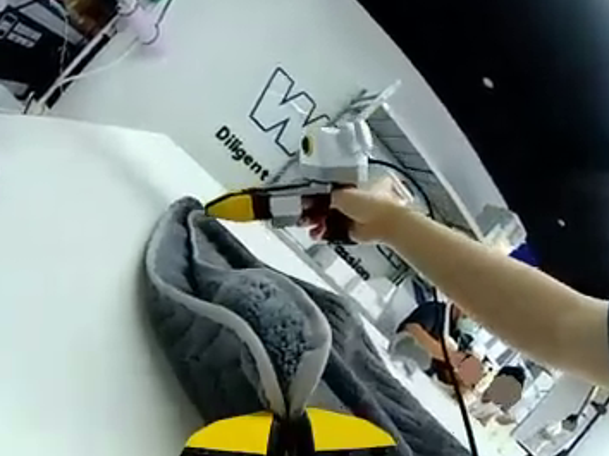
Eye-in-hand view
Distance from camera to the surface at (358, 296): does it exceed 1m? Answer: yes
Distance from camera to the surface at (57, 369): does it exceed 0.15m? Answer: no
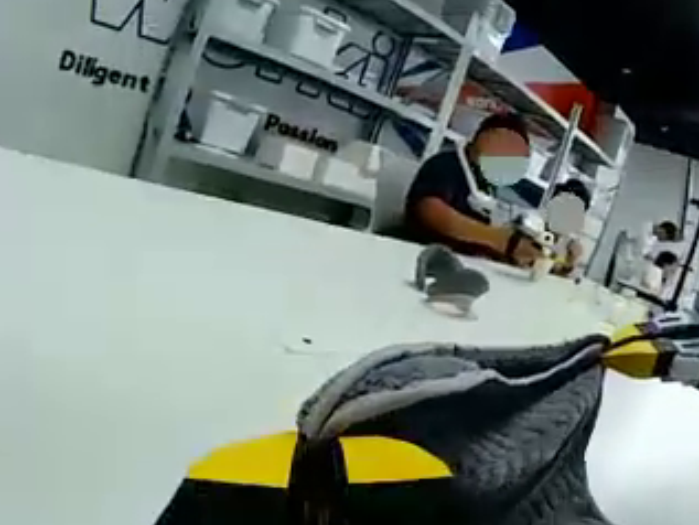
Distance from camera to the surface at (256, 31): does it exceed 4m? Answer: no
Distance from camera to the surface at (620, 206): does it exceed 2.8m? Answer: yes
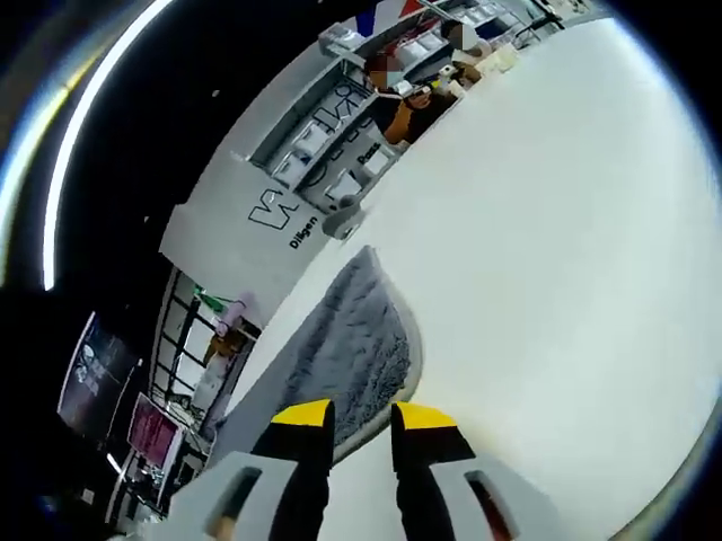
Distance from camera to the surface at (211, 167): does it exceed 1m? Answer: yes
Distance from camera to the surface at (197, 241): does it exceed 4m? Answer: no
